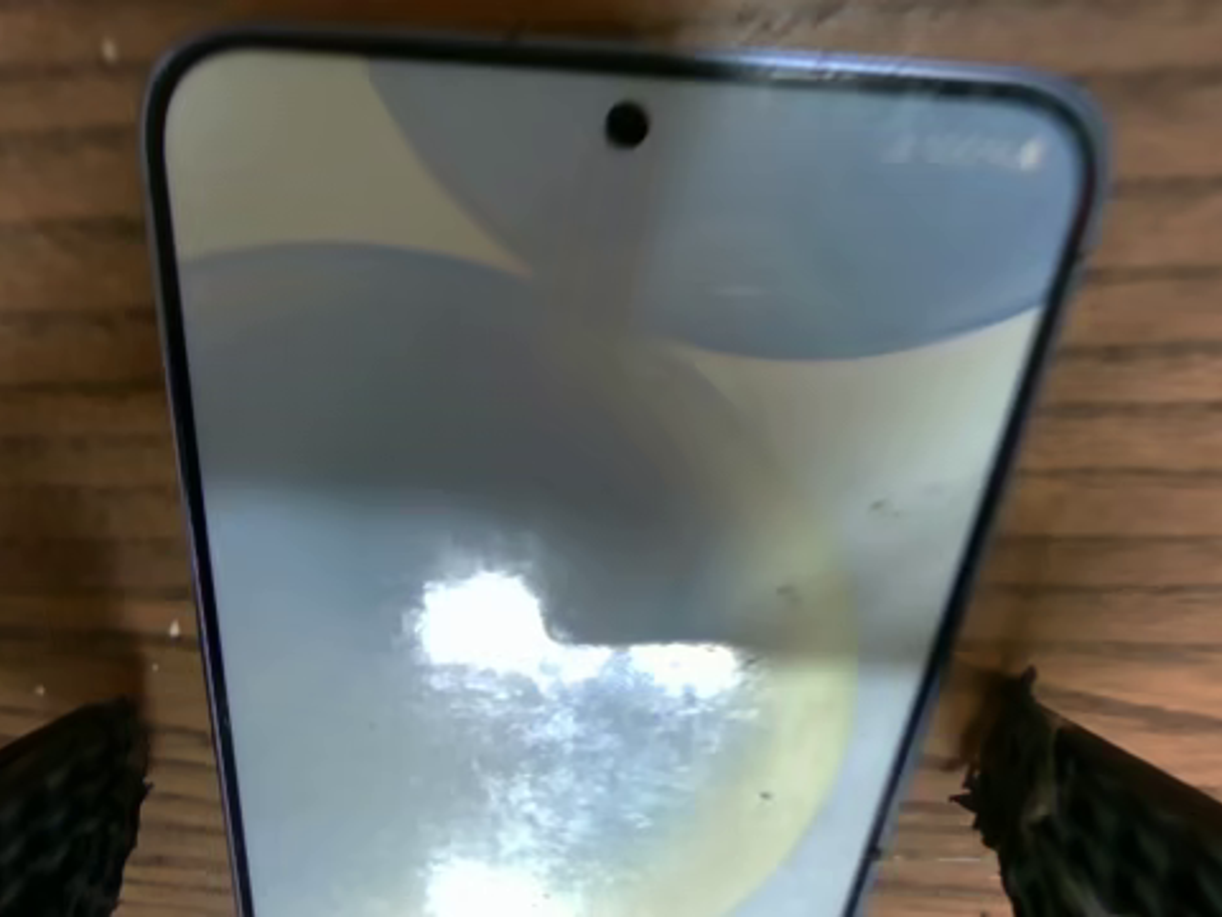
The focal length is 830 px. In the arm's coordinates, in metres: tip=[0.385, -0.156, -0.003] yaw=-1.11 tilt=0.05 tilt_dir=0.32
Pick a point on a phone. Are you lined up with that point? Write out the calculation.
Phone: at (609, 304)
Going straight down, the gripper lands at: (525, 752)
Offset right in the picture ≈ 0.006 m
Offset up in the picture ≈ 0.053 m
Picture right, in the arm's axes = (cos(yaw), sin(yaw)) = (cos(-1.11), sin(-1.11)) = (0.445, -0.896)
Picture up, in the arm's axes = (-sin(yaw), cos(yaw)) = (0.896, 0.445)
Move = offset right × picture right + offset up × picture up = 0.006 × (0.445, -0.896) + 0.053 × (0.896, 0.445) = (0.050, 0.018) m
Goal = tip + move = (0.385, -0.156) + (0.050, 0.018) = (0.435, -0.138) m
Length of the move = √(0.050² + 0.018²) = 0.053 m
Lined up (within 0.02 m)? 0.053 ≥ 0.02, so no
